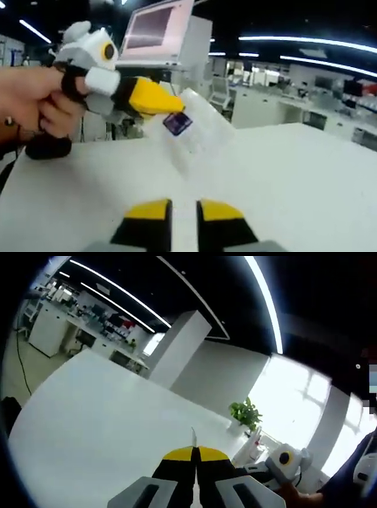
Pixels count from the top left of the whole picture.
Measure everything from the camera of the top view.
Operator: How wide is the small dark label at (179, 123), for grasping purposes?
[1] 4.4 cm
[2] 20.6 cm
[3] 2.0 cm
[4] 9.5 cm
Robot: [3] 2.0 cm
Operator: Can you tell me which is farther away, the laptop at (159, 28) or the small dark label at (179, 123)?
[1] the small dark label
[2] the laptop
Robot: [2] the laptop
